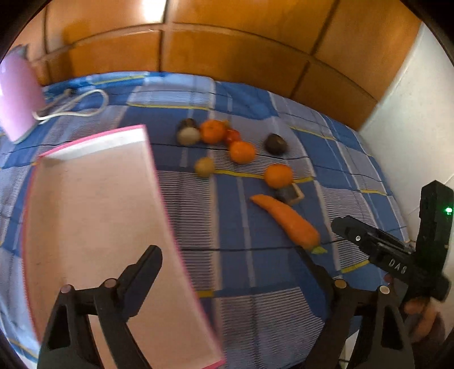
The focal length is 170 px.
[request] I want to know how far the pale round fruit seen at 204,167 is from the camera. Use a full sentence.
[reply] The camera's distance to the pale round fruit seen at 204,167 comes out to 21.5 centimetres.
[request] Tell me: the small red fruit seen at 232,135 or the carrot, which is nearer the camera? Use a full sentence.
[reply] From the camera's viewpoint, the closer of the small red fruit seen at 232,135 and the carrot is the carrot.
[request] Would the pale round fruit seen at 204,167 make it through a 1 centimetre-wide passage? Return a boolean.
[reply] False
